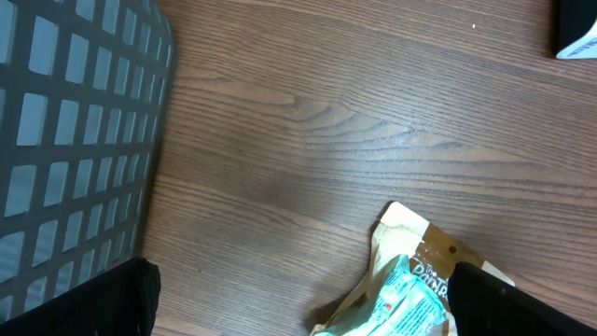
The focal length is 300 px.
The straight-line distance between the gripper tips and the black plastic basket at (75, 111) is 172 millimetres.
